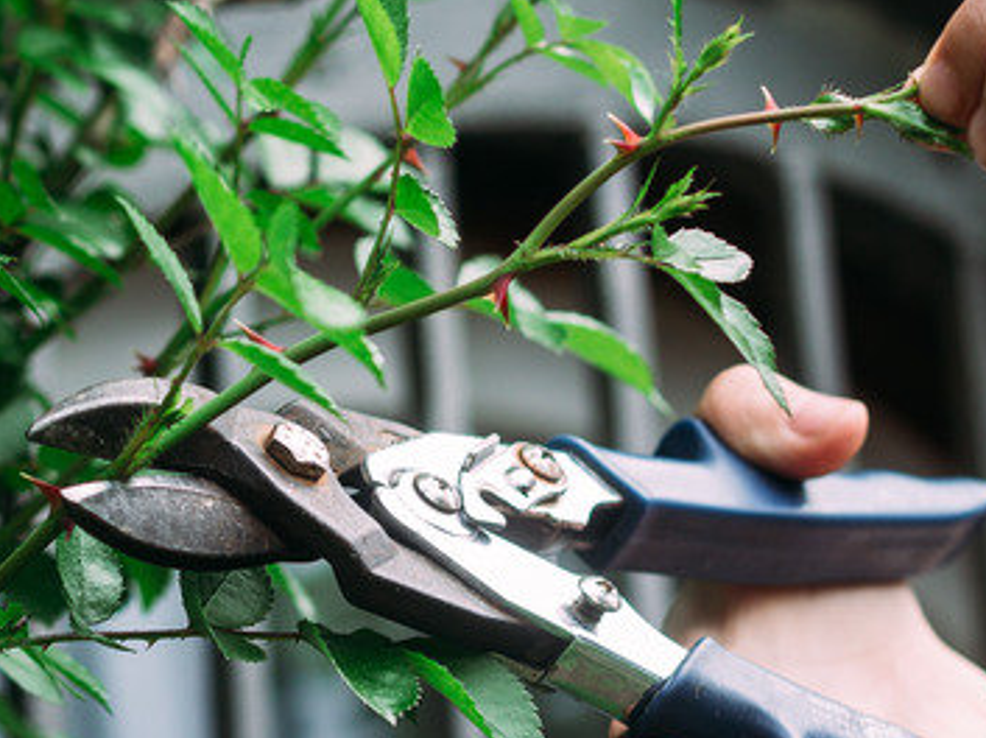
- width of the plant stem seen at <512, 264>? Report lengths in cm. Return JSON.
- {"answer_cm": 0.4}
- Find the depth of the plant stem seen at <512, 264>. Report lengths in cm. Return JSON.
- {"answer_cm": 47.4}
